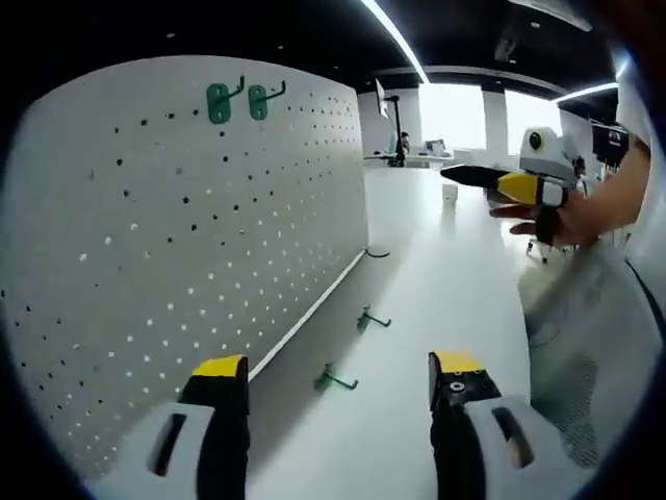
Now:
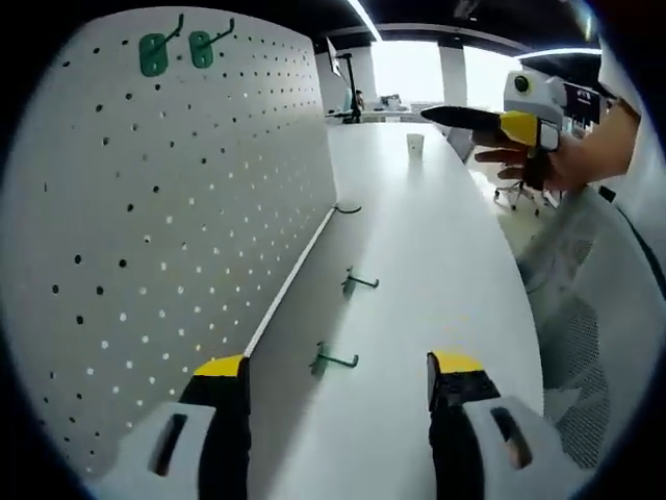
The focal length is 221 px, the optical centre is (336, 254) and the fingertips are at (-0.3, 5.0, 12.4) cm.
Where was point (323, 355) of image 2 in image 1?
[329, 375]
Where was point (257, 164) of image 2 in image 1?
[298, 206]
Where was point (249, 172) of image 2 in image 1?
[291, 213]
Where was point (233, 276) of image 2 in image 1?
[251, 308]
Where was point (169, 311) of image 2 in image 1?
[189, 326]
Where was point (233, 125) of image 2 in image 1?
[282, 172]
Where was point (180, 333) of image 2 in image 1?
[195, 345]
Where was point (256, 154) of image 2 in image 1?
[298, 198]
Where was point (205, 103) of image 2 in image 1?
[260, 151]
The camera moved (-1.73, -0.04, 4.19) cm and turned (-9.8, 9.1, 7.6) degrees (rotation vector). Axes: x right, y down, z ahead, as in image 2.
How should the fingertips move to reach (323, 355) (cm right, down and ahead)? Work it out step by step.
Match in image 1: (329, 375)
Lens distortion: too large to triangulate
Depth by eye: about 21.7 cm
Right of the camera: about -1.3 cm
Down from the camera: about 10.8 cm
Offset = (right, down, depth) - fingertips = (-1.3, 10.8, 21.7) - (-0.3, 5.0, 12.4) = (-1.0, 5.8, 9.3) cm
If I closed now, would that point be between the fingertips? no
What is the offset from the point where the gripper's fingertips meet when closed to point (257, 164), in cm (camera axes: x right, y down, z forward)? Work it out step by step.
Match in image 1: (298, 206)
Lens distortion: small
With the camera's turn undone = (298, 206) rotated by (9.8, -9.1, -7.6) degrees = (248, 170)
Parallax in x = 248 - 257 = -9 px, too small to triangulate
Depth by eye: about 21.8 cm
Right of the camera: about -8.7 cm
Down from the camera: about -10.0 cm
Offset = (right, down, depth) - fingertips = (-8.7, -10.0, 21.8) - (-0.3, 5.0, 12.4) = (-8.4, -15.0, 9.4) cm
If I closed now, would that point be between the fingertips? no
